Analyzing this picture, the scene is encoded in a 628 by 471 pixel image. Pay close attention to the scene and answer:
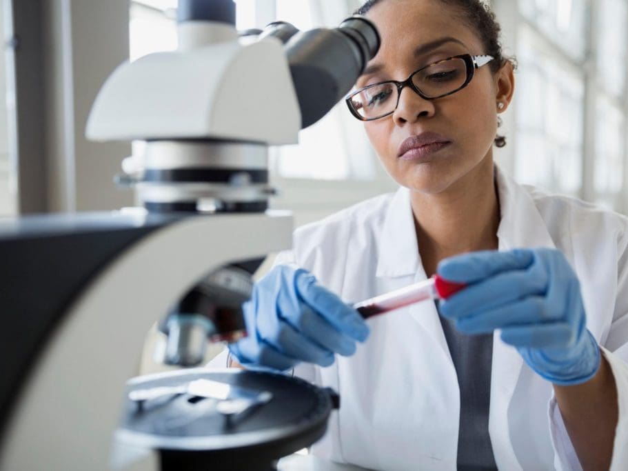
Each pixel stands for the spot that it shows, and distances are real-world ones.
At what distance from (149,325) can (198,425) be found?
0.46 ft

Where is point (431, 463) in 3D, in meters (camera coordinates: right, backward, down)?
(0.22, -1.01, 0.42)

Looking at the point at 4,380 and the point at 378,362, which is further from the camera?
the point at 378,362

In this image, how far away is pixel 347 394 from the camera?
110 cm

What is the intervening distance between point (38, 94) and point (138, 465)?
3.45 feet

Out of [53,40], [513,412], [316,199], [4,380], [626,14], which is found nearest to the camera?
[4,380]

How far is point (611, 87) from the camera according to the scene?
8.00 meters

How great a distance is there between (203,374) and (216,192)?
276mm

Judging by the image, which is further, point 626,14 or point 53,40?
point 626,14

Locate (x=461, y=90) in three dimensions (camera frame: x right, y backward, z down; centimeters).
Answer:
(29, -105, -28)

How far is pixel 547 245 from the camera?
3.71ft

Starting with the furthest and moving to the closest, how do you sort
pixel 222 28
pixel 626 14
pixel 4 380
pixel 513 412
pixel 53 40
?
pixel 626 14 > pixel 53 40 > pixel 513 412 > pixel 222 28 > pixel 4 380

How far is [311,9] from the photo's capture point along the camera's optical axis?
3.17 m

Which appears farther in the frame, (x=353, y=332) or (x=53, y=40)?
(x=53, y=40)

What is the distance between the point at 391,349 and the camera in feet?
3.60

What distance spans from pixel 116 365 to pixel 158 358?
0.38 ft

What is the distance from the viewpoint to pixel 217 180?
1.57 ft

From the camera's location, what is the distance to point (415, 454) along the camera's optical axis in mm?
1026

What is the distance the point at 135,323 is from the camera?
392 millimetres

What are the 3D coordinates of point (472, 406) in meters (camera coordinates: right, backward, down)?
(0.31, -1.06, 0.33)

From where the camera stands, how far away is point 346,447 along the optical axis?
3.57ft

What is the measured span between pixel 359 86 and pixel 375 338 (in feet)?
1.71

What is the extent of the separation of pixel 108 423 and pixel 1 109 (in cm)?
107
